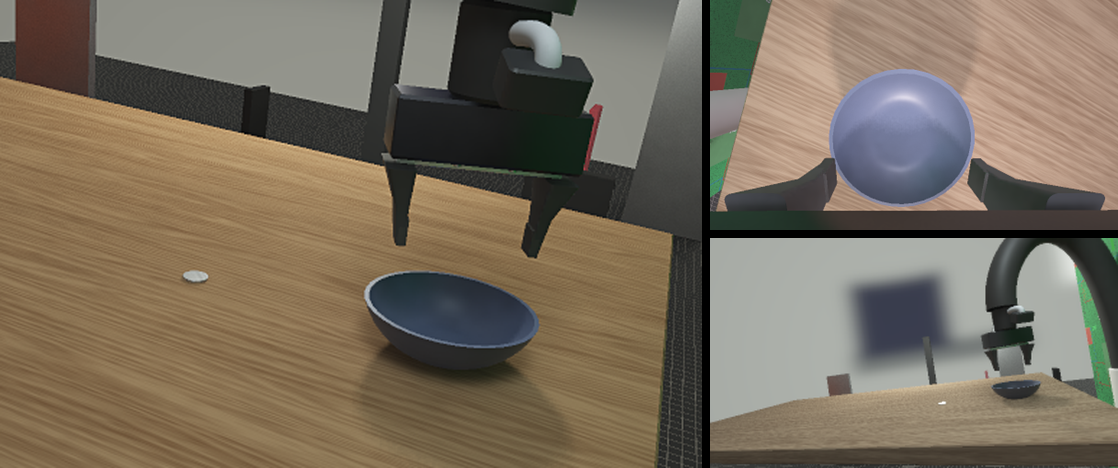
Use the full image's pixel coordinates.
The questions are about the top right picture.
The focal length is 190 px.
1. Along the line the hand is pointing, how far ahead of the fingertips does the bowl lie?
6.9 cm from the fingertips.
